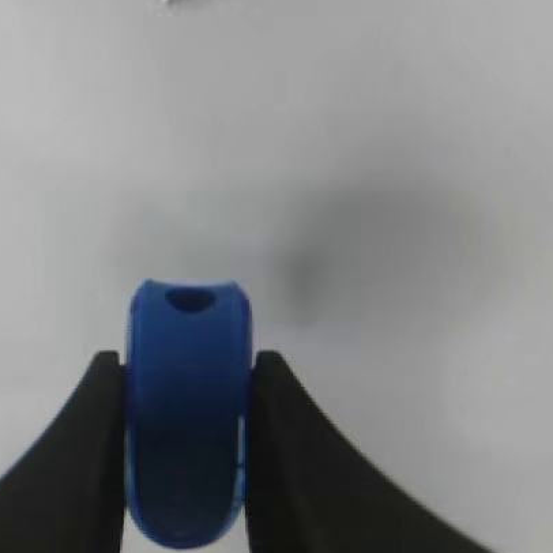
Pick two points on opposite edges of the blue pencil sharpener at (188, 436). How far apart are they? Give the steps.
Real size: about 4.3 cm
Edges: (188, 285), (188, 549)
Size in pixels = 549 - 285 = 264 px
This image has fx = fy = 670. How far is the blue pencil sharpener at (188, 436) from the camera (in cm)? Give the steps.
Distance = focal length * real size / size in pixels = 670 * 4.3 / 264 = 10.9 cm
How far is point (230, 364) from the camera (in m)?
0.103
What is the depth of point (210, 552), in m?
0.184
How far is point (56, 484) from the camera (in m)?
0.077
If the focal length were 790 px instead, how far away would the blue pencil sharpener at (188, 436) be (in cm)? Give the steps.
Distance = focal length * real size / size in pixels = 790 * 4.3 / 264 = 12.9 cm
